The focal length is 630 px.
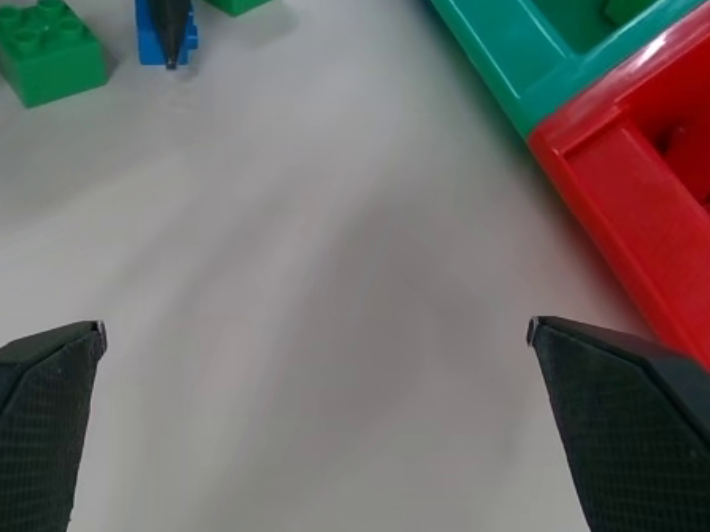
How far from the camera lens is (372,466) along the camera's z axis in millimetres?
165

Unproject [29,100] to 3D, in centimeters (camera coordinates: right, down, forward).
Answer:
(-11.7, -6.0, 21.7)

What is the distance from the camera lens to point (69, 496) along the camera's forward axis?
8.1 cm

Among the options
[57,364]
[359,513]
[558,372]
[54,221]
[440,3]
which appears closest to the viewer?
[57,364]

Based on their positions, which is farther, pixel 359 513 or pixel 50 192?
pixel 50 192

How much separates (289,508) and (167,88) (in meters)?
0.167

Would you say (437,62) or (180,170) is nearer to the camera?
(180,170)

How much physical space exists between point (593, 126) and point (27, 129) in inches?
7.49

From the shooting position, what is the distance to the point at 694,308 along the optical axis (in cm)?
17.8

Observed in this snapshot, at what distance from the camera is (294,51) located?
0.272 metres

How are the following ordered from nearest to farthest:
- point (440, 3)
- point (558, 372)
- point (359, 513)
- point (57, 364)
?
point (57, 364), point (558, 372), point (359, 513), point (440, 3)

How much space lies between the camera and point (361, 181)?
0.230m

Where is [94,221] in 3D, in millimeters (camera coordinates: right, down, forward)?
(-85, -15, 198)

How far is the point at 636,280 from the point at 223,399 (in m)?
0.123

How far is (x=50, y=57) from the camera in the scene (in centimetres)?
21.0

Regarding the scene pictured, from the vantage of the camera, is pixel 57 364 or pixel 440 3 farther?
pixel 440 3

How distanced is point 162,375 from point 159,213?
0.061m

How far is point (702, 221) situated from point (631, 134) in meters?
0.034

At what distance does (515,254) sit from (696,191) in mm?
55

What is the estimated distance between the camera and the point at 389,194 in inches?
9.00

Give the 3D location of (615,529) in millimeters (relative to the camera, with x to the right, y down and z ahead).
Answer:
(33, 33, 81)

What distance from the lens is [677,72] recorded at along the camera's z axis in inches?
7.78

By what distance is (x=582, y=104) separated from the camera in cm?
20.6
